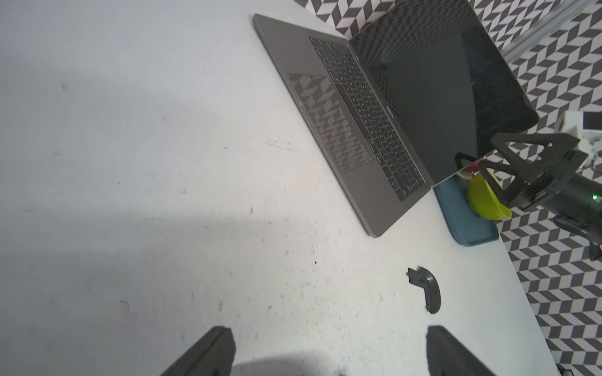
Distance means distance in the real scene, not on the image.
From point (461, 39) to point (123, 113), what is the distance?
506mm

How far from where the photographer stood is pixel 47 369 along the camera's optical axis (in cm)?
11.2

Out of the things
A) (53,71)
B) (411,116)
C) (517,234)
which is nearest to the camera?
(53,71)

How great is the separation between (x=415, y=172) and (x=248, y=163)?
0.31 m

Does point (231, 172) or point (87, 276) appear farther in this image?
point (231, 172)

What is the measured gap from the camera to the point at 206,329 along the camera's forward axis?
15.4cm

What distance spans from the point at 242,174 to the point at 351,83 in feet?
0.92

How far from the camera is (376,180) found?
1.077 feet

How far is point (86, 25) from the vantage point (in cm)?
18.9

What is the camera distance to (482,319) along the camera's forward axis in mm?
380

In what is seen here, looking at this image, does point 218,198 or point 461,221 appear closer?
point 218,198

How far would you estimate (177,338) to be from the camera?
14.4cm

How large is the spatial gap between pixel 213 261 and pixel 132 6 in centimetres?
23.4

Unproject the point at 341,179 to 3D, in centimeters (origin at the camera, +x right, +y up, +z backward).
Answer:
(5.0, 0.9, -28.7)

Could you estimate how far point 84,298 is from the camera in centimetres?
12.9

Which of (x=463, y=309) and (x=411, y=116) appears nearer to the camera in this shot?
(x=463, y=309)

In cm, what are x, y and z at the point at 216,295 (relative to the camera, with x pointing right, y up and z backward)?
(-6.0, -7.2, -16.6)

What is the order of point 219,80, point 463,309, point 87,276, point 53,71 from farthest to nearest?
point 463,309 → point 219,80 → point 53,71 → point 87,276

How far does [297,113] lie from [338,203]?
119 mm

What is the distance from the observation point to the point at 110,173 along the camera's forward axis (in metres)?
0.16

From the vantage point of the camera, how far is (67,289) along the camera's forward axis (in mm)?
127

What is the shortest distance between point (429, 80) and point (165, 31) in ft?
1.33

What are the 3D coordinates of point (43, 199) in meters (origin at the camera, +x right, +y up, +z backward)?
(-0.147, -0.006, -0.135)
